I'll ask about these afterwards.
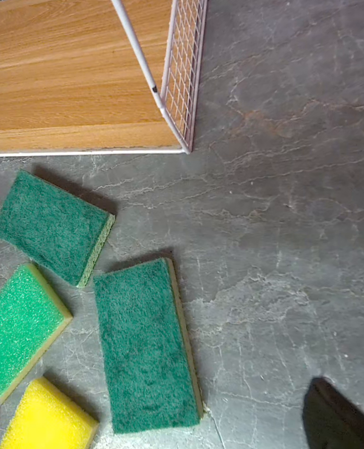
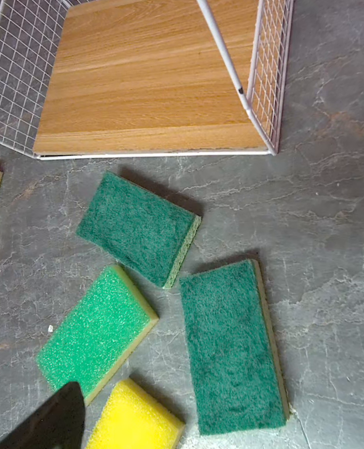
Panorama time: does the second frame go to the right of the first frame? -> no
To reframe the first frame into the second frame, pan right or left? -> left
